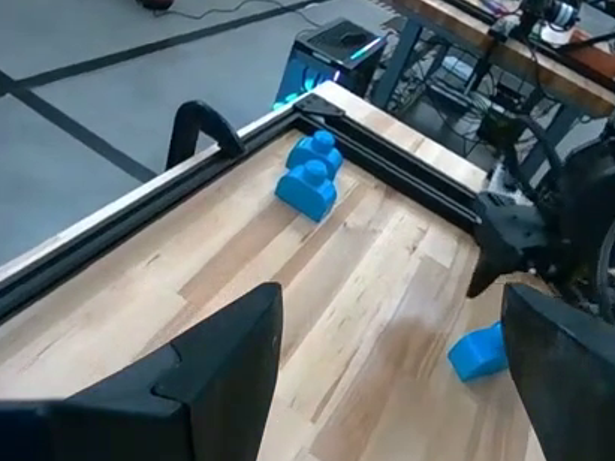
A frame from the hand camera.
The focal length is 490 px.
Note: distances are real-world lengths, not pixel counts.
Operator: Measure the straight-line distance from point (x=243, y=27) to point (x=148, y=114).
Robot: About 120.5 cm.
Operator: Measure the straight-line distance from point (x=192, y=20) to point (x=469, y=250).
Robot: About 268.7 cm.
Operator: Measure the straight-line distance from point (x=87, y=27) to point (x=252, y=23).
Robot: About 102.1 cm.
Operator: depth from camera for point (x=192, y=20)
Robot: About 283.0 cm.
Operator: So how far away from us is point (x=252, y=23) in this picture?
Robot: About 308.2 cm.
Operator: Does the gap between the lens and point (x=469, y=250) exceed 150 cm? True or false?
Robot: False.
